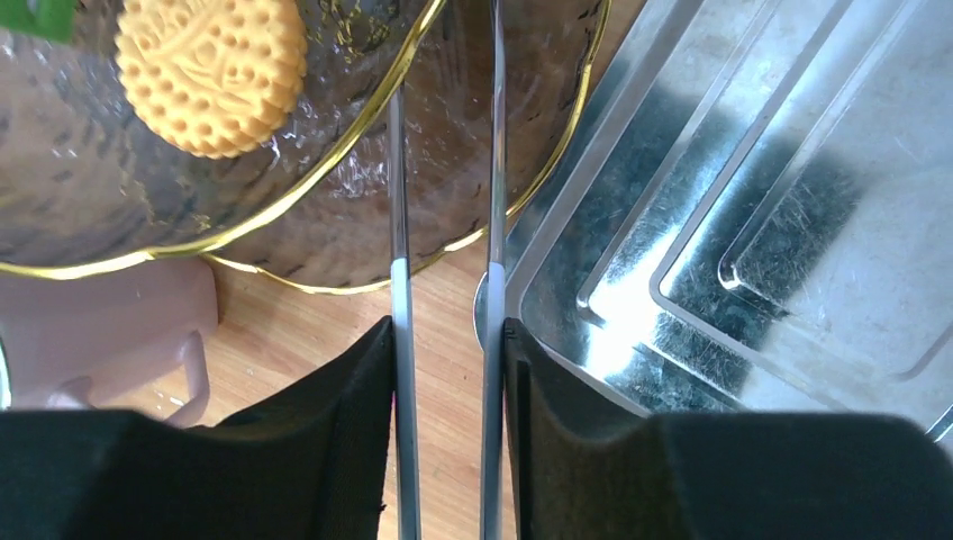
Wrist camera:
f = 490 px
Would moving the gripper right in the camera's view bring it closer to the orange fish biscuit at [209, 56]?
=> no
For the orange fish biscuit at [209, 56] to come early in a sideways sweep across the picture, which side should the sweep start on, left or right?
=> left
